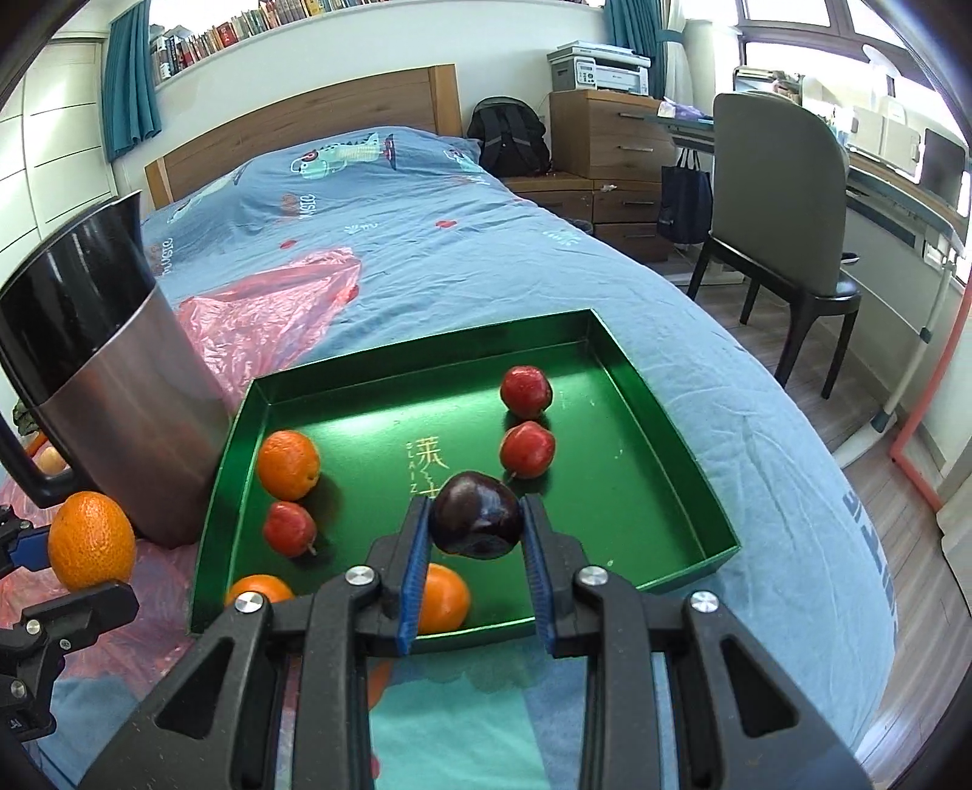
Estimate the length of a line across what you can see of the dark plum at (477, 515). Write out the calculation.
Physical size ≈ 2.7 cm
Edge pixels: (470, 558), (485, 474)
Size in the image = √((485 - 470)² + (558 - 474)²) = 85 px
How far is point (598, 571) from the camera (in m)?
0.08
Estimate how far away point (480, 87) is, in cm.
124.4
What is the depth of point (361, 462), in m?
0.25
